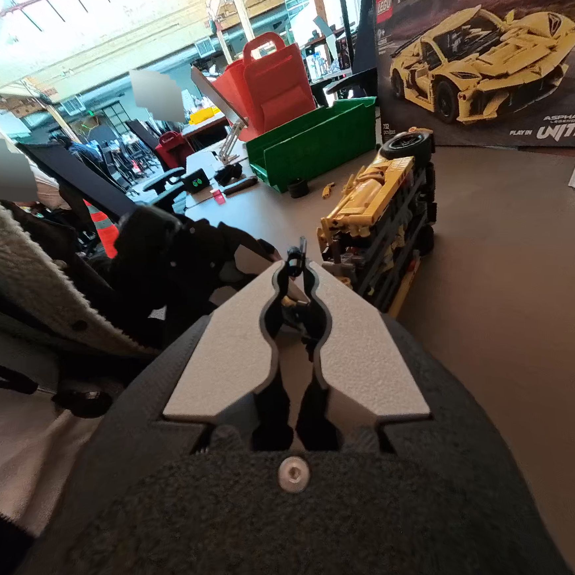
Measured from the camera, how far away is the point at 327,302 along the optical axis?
0.101 m

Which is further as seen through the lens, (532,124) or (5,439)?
(532,124)

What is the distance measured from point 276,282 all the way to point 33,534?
28.3cm

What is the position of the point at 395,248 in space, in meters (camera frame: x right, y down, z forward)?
(0.101, -0.037, 0.242)

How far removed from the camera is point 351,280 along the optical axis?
183 millimetres

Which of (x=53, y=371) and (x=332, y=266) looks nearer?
(x=332, y=266)

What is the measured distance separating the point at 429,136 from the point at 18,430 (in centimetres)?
46.1

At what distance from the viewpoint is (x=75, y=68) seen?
4752 mm

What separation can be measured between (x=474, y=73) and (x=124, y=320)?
64.7 centimetres

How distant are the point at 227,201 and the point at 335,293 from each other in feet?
2.335

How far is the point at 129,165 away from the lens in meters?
4.877

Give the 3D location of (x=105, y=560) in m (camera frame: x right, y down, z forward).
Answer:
(-0.027, 0.041, 0.041)

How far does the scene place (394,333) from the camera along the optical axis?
8.5 cm

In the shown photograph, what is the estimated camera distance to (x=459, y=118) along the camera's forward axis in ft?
1.513

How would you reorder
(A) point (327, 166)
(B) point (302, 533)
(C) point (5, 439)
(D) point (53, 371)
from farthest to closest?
(A) point (327, 166) → (D) point (53, 371) → (C) point (5, 439) → (B) point (302, 533)

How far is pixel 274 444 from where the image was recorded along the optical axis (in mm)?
210

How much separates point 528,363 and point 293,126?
2.532 feet

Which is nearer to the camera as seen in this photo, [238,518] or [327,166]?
[238,518]

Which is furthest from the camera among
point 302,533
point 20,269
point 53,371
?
point 53,371

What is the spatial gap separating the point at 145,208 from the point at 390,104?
59.3 centimetres

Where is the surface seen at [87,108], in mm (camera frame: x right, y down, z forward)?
(-3629, -3280, 5100)

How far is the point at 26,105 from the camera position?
16.159 feet

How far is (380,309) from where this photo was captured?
0.760 ft
